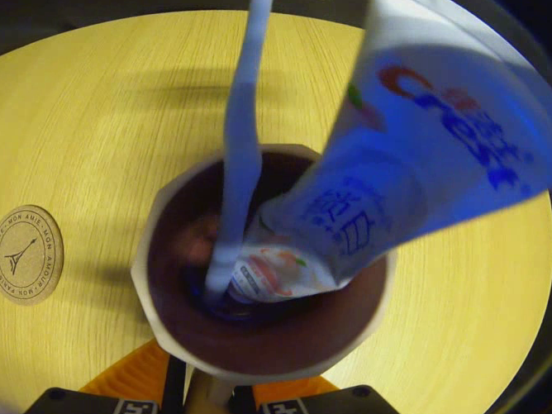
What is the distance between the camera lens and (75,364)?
4.66 inches

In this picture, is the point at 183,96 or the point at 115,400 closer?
the point at 115,400

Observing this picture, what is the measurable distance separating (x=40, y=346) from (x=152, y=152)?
20.1cm

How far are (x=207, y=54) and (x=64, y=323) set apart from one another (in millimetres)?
293

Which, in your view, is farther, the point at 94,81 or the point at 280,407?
the point at 94,81

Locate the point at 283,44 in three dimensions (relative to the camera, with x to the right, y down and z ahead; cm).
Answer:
(2.1, -19.1, 23.1)

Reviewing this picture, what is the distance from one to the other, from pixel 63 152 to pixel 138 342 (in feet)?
0.600

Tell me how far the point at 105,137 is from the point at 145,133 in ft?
0.115

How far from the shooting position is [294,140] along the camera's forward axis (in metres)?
0.195

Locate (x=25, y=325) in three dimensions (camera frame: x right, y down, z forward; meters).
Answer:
(-0.188, 0.109, 0.117)

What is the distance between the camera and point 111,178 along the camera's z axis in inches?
6.48

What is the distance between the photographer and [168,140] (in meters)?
0.180

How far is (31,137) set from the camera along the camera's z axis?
0.162 metres

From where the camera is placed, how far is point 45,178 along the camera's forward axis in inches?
6.09

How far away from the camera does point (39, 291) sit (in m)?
0.128

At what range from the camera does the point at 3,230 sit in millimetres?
133

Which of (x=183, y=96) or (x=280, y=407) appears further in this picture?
(x=183, y=96)
